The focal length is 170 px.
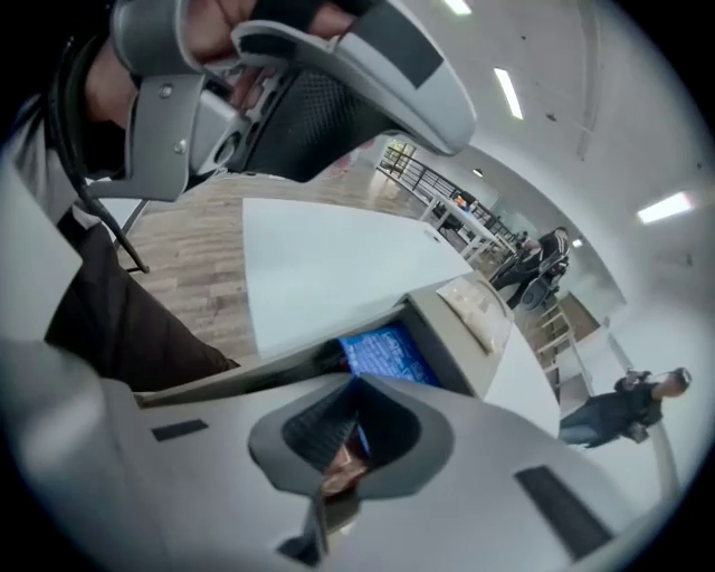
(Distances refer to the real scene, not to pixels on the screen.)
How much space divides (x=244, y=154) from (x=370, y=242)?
0.853 feet

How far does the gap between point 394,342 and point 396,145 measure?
629.2 cm

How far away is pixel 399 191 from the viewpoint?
4.135 m

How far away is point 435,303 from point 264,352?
163 millimetres

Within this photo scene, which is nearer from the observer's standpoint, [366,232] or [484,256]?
[366,232]

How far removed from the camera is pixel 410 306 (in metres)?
0.153

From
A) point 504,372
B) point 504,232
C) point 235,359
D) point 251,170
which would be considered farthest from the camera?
point 504,232

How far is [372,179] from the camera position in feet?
12.690

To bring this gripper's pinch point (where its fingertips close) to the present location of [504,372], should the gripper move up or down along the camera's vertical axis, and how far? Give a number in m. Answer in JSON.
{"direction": "down", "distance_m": 0.106}

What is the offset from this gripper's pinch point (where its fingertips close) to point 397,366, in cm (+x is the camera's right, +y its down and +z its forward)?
(3.9, 1.2, 2.7)

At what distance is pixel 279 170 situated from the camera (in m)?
0.085

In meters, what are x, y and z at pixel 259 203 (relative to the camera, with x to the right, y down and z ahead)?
(-0.177, -0.154, 0.257)

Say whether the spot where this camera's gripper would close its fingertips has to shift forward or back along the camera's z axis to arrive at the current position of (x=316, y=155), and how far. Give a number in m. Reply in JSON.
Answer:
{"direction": "back", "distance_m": 0.024}

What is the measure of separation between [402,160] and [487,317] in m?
6.061

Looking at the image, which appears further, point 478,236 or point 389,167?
point 389,167

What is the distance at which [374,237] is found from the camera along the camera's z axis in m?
0.338

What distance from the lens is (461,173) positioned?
13.197ft

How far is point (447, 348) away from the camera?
0.410 feet

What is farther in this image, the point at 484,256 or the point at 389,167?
the point at 389,167

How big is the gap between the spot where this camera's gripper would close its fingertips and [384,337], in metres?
0.050

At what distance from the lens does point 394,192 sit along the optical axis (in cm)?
387.2

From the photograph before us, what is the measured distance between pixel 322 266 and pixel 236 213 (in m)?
1.583

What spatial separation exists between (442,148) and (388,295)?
19.4cm

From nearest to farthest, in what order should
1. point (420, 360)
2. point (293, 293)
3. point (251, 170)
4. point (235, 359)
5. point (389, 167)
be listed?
1. point (251, 170)
2. point (420, 360)
3. point (293, 293)
4. point (235, 359)
5. point (389, 167)

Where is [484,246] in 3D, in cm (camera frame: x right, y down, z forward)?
(168.3, -58.9, 193.5)

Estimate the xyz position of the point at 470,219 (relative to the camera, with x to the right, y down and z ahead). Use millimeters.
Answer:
(1303, -824, 1680)

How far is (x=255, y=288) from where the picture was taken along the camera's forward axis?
0.163 metres
